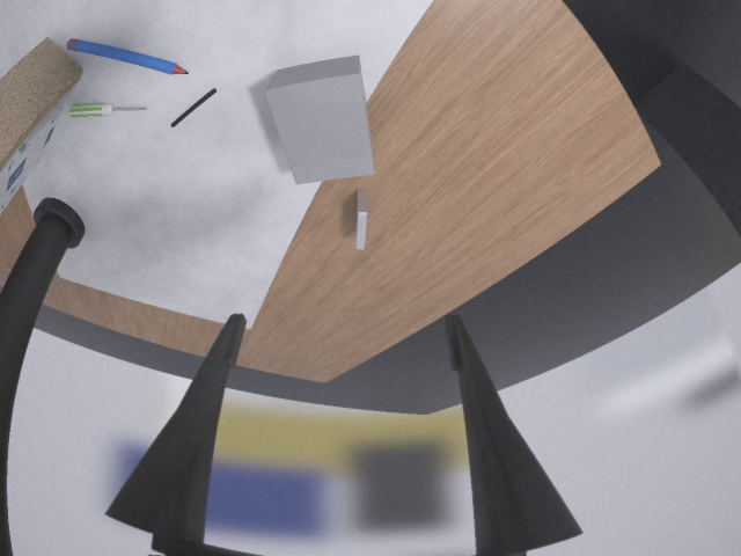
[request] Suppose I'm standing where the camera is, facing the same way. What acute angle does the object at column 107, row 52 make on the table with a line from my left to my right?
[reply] 31 deg
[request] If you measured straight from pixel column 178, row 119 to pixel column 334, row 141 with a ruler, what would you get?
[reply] 15 cm
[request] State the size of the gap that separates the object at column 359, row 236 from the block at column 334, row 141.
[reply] 5 cm
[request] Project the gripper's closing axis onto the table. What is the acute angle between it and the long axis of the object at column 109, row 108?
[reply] 15 deg
